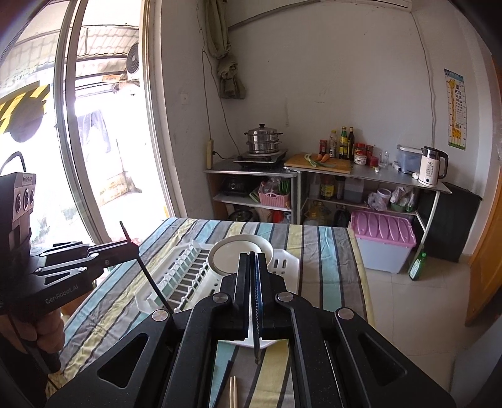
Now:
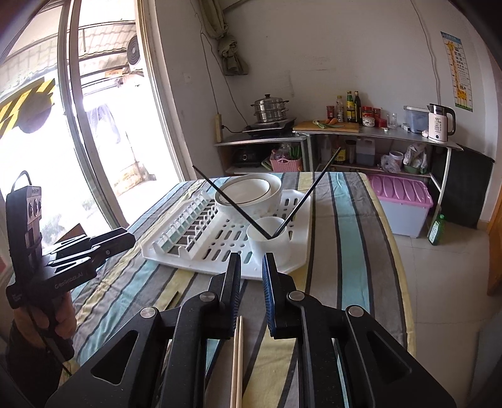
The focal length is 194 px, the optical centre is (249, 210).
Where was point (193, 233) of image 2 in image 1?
[185, 289]
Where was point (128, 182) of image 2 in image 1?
[114, 192]
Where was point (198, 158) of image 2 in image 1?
[186, 184]
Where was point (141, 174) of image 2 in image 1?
[127, 184]
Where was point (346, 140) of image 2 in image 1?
[335, 176]
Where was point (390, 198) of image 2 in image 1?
[374, 238]
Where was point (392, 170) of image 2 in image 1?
[378, 208]
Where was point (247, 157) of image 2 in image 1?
[235, 186]
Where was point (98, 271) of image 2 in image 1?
[92, 311]
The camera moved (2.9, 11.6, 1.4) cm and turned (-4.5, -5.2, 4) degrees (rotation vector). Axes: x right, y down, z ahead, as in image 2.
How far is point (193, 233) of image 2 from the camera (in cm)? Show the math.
In image 1: (185, 289)
Lens distortion: too large to triangulate
Estimated depth ~ 45.7 cm
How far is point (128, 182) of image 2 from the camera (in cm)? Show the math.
In image 1: (114, 192)
Lens distortion: too large to triangulate
Estimated depth ~ 330.4 cm
